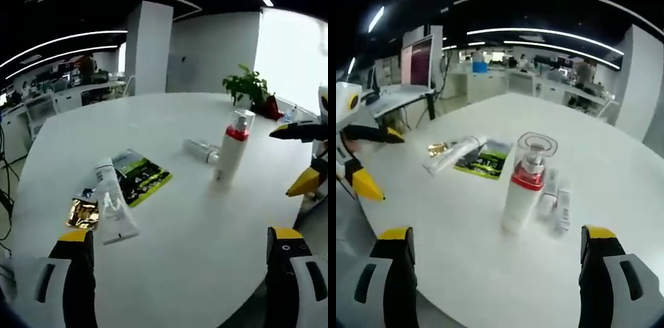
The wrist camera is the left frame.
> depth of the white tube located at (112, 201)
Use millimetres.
235 mm
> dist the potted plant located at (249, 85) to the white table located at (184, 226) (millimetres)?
1041 mm
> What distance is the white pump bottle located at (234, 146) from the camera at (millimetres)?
228 mm
